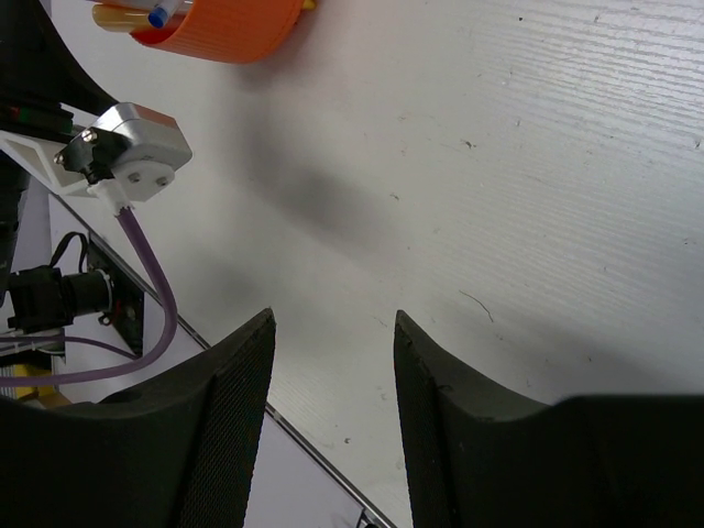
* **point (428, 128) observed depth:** 27 cm.
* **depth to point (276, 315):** 41 cm.
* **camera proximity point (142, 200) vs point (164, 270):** Point (142, 200).
